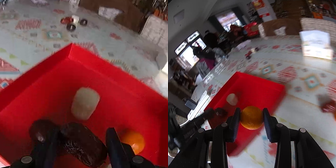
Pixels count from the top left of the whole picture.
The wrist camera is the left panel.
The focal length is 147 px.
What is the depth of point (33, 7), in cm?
47.7
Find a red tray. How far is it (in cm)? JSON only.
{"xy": [26, 97], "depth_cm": 19.5}
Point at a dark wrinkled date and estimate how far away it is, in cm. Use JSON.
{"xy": [83, 146], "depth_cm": 10.5}
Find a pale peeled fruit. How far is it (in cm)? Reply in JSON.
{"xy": [85, 104], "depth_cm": 18.2}
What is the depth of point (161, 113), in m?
0.262
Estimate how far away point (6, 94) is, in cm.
16.2
